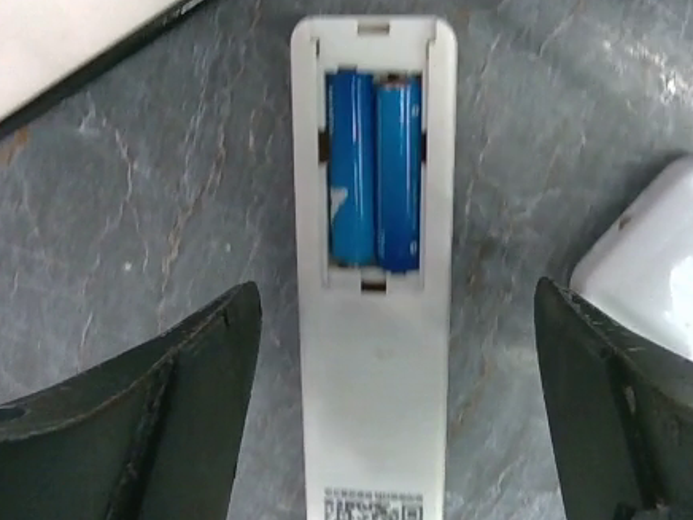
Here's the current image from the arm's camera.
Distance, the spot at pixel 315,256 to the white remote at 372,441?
5.5 centimeters.
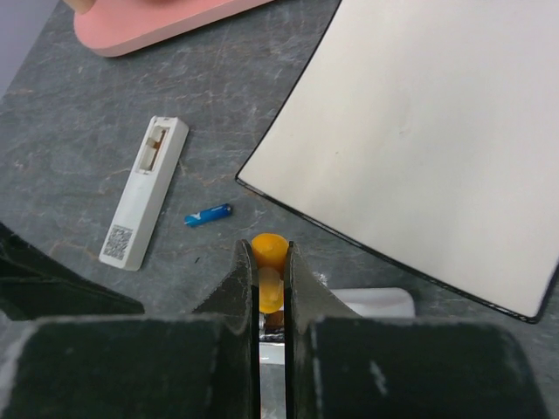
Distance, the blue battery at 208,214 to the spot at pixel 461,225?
19.0 centimeters.
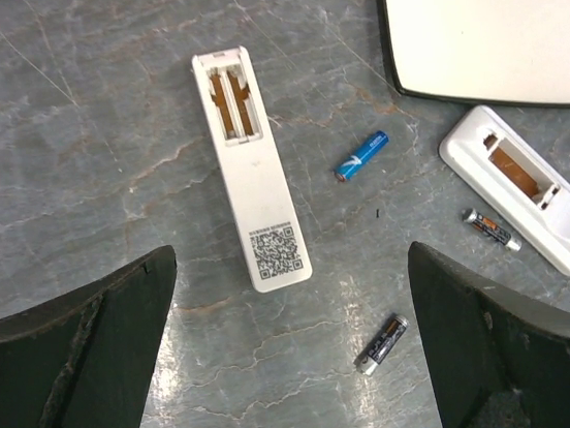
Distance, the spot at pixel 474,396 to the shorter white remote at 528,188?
21.9 centimeters.
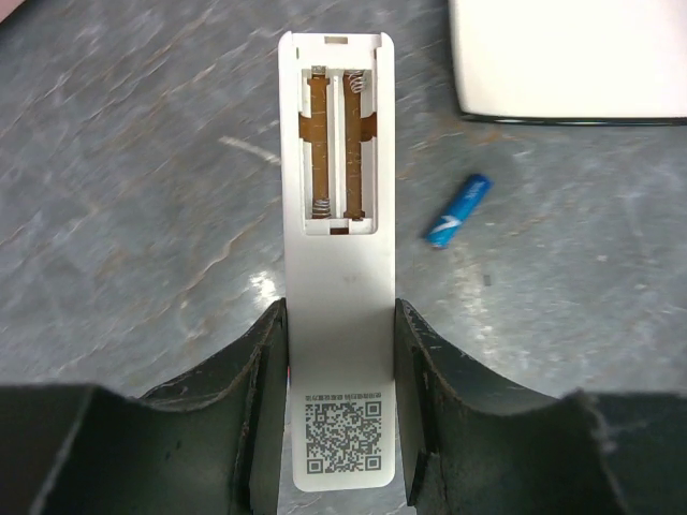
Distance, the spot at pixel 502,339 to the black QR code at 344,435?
11.6 centimeters.
